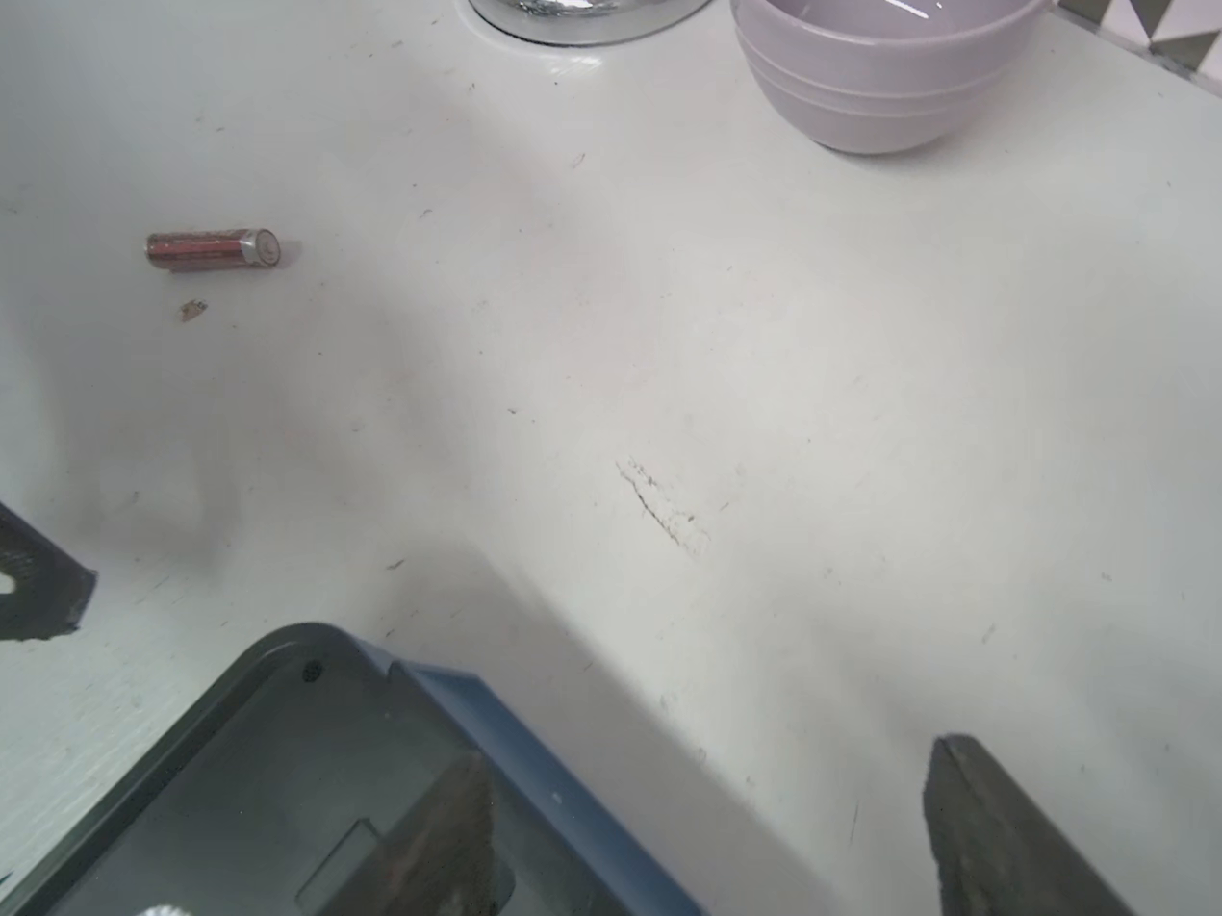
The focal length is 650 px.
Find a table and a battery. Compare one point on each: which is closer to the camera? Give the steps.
Table: at (1000, 413), depth ≈ 22.6 cm
Battery: at (211, 249), depth ≈ 27.3 cm
Compare the depths: 22.6 < 27.3
Answer: table
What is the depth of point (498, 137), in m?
0.309
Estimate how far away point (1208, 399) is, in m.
0.226
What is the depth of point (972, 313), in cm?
24.7
